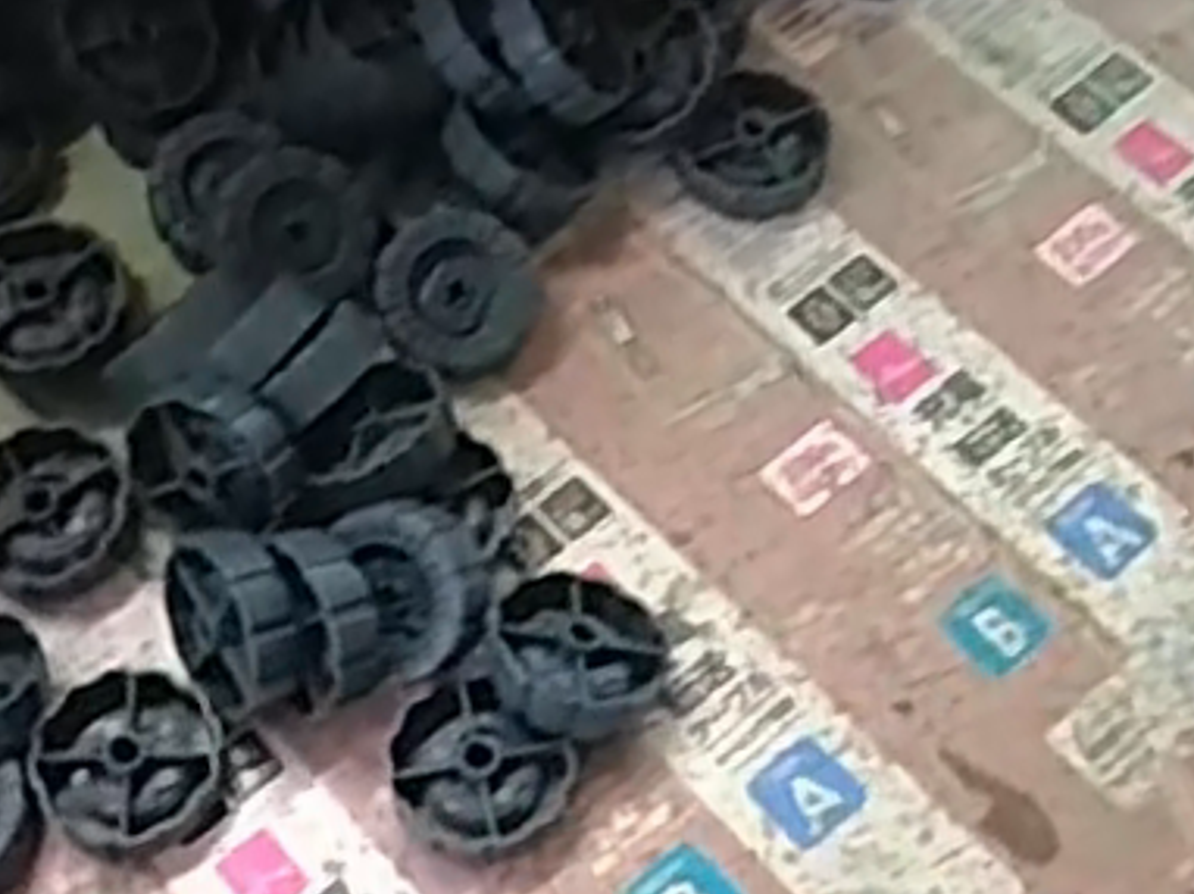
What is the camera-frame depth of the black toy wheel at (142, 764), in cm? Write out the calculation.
Opposite edges: (29, 762), (230, 762)
Actual size across the line of sight ~ 4.3 cm
Apparent size = 230 - 29 = 201 px
Focal length ~ 1870 px
Distance from the camera = focal length * actual size / apparent size = 1870 * 4.3 / 201 = 40.0 cm
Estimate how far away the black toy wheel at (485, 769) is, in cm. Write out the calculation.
Opposite edges: (389, 762), (582, 762)
Actual size across the line of sight ~ 4.1 cm
Apparent size = 582 - 389 = 193 px
Distance from the camera = focal length * actual size / apparent size = 1870 * 4.1 / 193 = 39.7 cm
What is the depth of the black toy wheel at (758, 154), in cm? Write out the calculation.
Opposite edges: (803, 87), (711, 209)
Actual size across the line of sight ~ 3.8 cm
Apparent size = sqrt((803 - 711)**2 + (209 - 87)**2) = 153 px
Distance from the camera = focal length * actual size / apparent size = 1870 * 3.8 / 153 = 46.4 cm
